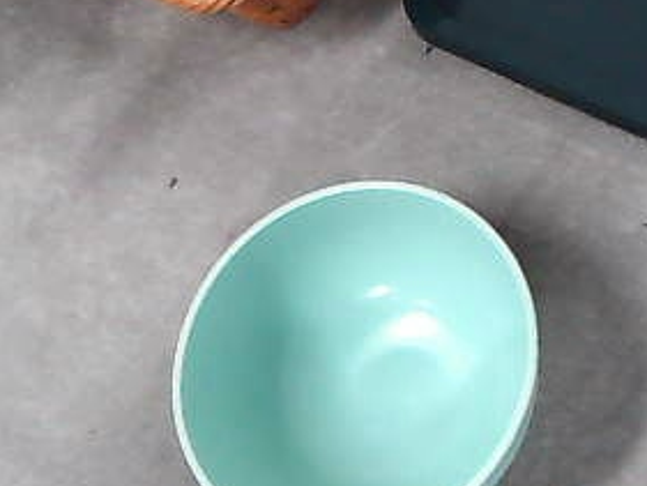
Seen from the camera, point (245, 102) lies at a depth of 18 inches.
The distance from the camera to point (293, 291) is 14 inches.
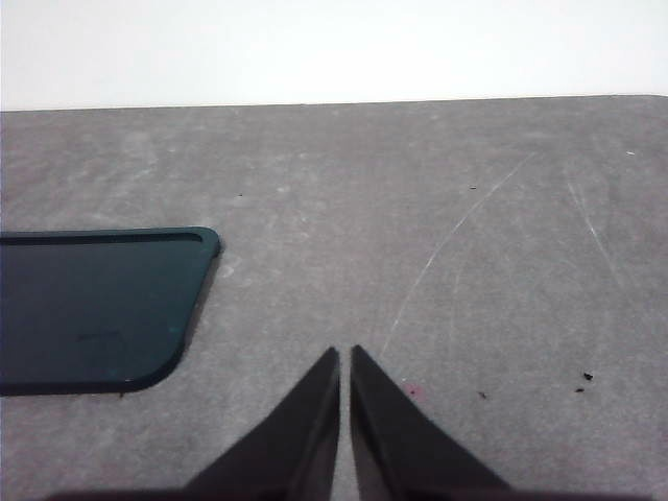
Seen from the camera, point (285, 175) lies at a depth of 19 inches.
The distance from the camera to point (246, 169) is 20 inches.
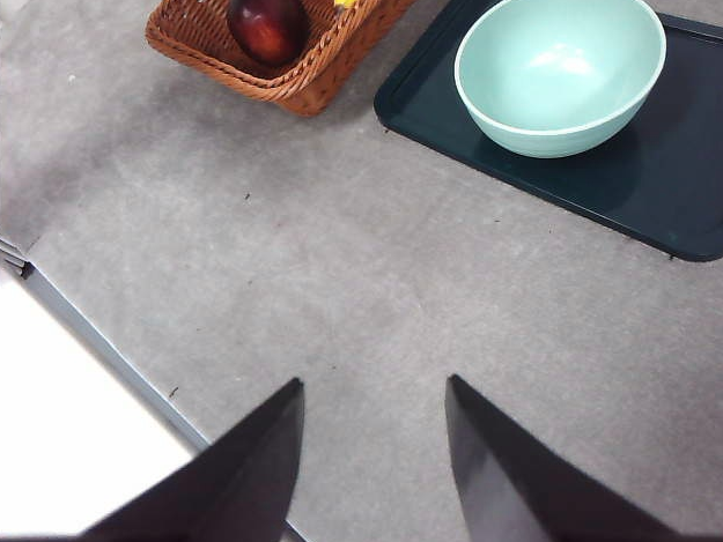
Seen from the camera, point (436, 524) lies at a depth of 11 inches.
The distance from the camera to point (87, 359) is 16 inches.
